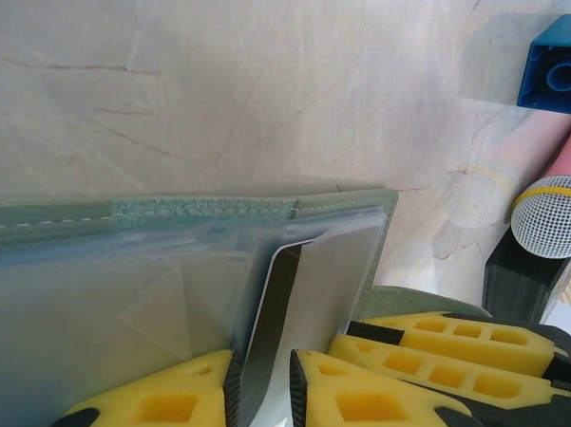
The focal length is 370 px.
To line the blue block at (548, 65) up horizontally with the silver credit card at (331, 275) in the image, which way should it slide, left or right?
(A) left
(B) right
A
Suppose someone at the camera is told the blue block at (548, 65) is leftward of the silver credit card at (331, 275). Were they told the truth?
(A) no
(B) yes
A
